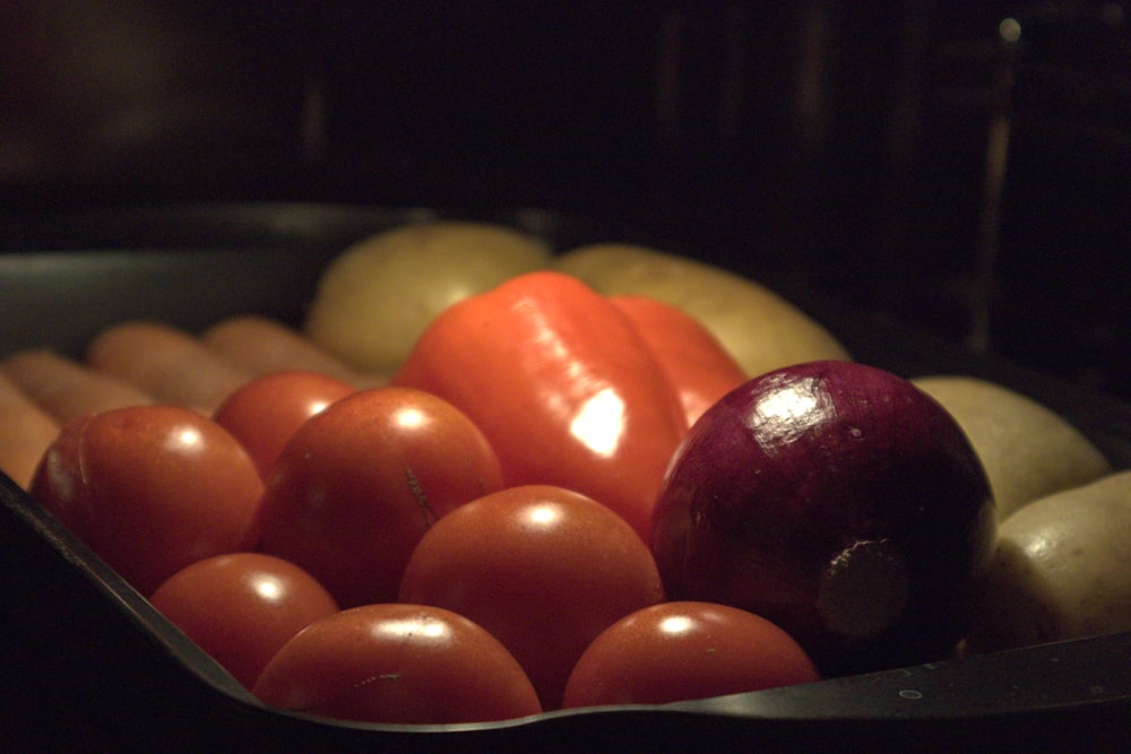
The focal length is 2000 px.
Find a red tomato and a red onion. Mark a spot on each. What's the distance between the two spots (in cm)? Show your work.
Red tomato: at (397, 669), depth ≈ 36.8 cm
Red onion: at (831, 513), depth ≈ 39.8 cm
Gap in the image plane ≈ 8.8 cm
Depth gap = 39.8 − 36.8 = 3.0 cm
Straight-line distance = √(gap in the image plane² + depth gap²) = √(8.8² + 3.0²) = 9.3 cm
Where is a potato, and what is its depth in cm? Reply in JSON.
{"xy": [710, 302], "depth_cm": 59.9}
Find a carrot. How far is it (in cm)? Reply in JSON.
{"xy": [278, 351], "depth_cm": 61.8}
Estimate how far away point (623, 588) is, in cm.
40.2
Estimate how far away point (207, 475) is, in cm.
43.6
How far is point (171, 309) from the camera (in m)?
0.655
